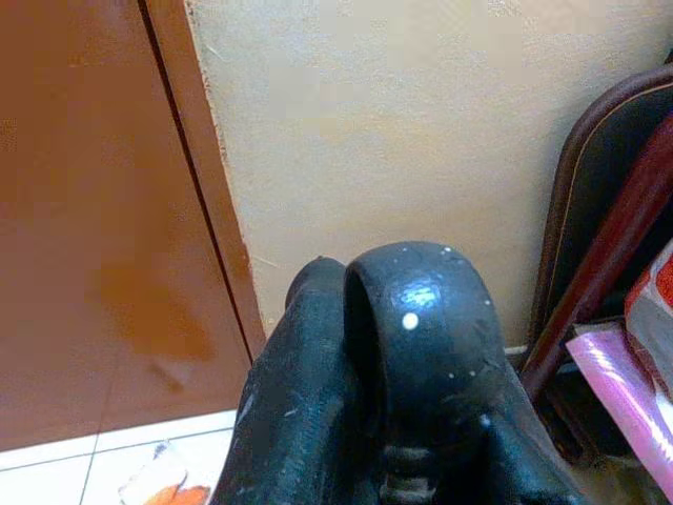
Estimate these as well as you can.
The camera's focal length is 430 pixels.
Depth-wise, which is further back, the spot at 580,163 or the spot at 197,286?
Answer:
spot at 197,286
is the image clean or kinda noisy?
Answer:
It's fairly grainy, with smeared fine detail.
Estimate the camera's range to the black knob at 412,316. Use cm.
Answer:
5.7
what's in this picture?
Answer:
A glossy black object with a rounded top stands in front of a cream wall, with a brown door-like panel on the left and a dark padded item with a reddish-brown frame on the right.
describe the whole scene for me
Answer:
It looks like an indoor corner with a cream wall, a brown panel and a bit of white tiled floor. A shiny black rounded shape with small white specks fills the lower middle. On the right there's a dark padded item with a reddish-brown frame, plus something shiny and pink.
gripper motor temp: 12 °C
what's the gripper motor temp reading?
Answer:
The gripper motor is reading 12 °C.
